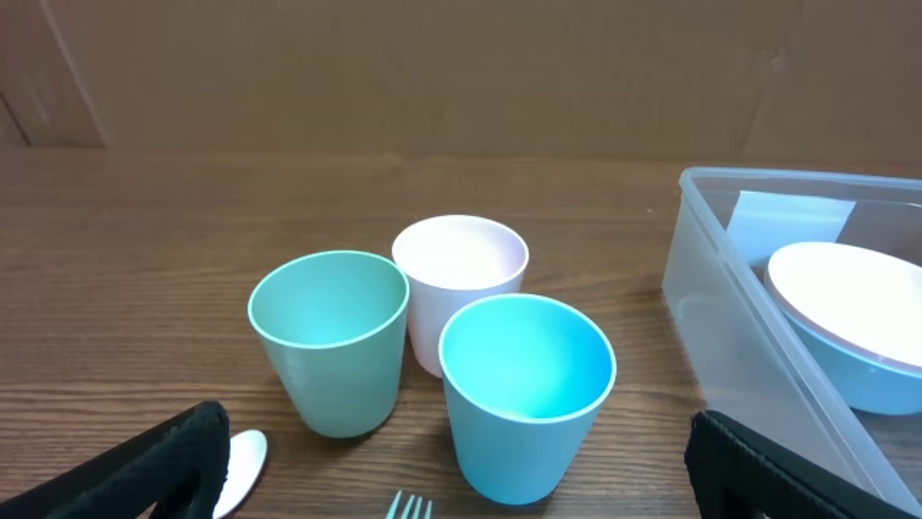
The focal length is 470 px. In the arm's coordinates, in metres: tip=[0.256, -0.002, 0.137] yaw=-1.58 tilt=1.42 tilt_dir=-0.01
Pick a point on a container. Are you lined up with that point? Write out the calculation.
Container: pixel (721, 304)
Going straight down, the gripper lands: below the image
Offset right in the image ≈ 0.152 m
Offset up in the image ≈ 0.147 m
Image right, in the arm's axes = (cos(yaw), sin(yaw)) = (cos(-1.58), sin(-1.58)) = (-0.009, -1.000)
Image up, in the arm's axes = (-sin(yaw), cos(yaw)) = (1.000, -0.009)
Move = offset right × image right + offset up × image up = 0.152 × (-0.009, -1.000) + 0.147 × (1.000, -0.009) = (0.146, -0.153) m
Goal = tip + move = (0.256, -0.002) + (0.146, -0.153) = (0.402, -0.155) m
Length of the move = √(0.146² + (-0.153)²) = 0.211 m
Lined up (within 0.02 m)? 0.211 ≥ 0.02, so no
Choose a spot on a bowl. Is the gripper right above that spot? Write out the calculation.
Bowl: pixel (850, 325)
Going straight down, the gripper lands: below the image
Offset right in the image ≈ 0.224 m
Offset up in the image ≈ 0.137 m
Image right, in the arm's axes = (cos(yaw), sin(yaw)) = (cos(-1.58), sin(-1.58)) = (-0.009, -1.000)
Image up, in the arm's axes = (-sin(yaw), cos(yaw)) = (1.000, -0.009)
Move = offset right × image right + offset up × image up = 0.224 × (-0.009, -1.000) + 0.137 × (1.000, -0.009) = (0.135, -0.225) m
Goal = tip + move = (0.256, -0.002) + (0.135, -0.225) = (0.391, -0.227) m
Length of the move = √(0.135² + (-0.225)²) = 0.262 m
Lined up (within 0.02 m)? 0.262 ≥ 0.02, so no
